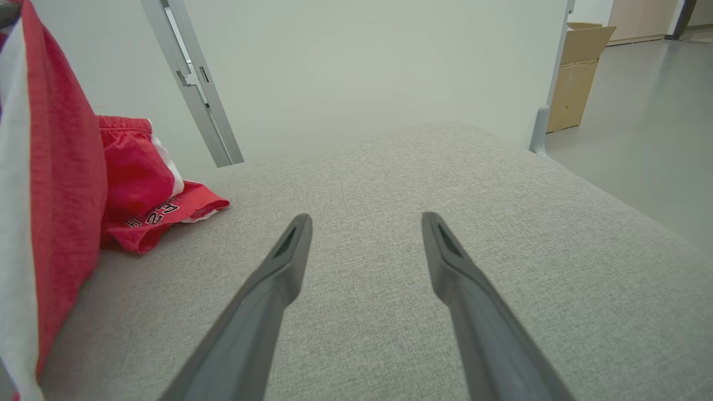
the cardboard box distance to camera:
119.8 centimetres
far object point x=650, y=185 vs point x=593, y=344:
point x=650, y=185
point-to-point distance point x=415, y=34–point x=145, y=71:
65.2 centimetres
